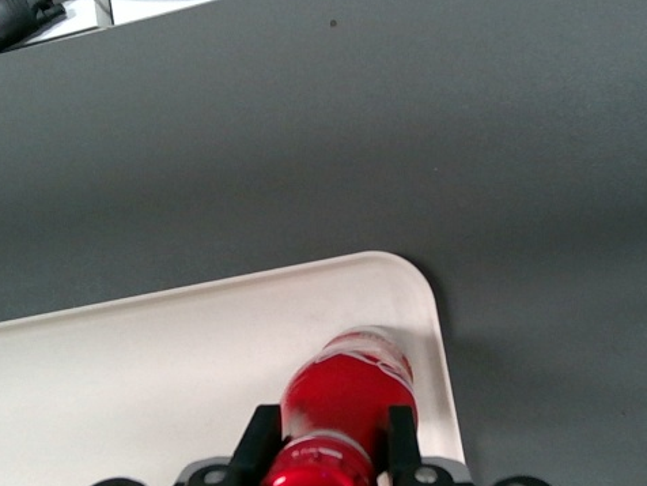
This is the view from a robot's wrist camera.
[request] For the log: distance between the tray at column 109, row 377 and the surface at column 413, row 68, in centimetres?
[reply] 26.4
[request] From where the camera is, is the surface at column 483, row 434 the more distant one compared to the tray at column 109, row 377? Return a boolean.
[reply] False
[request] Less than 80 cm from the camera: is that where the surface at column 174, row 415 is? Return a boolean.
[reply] True
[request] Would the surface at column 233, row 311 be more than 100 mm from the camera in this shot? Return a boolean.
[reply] True
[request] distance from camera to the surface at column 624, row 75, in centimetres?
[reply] 28.6
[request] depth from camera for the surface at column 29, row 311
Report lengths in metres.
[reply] 0.345
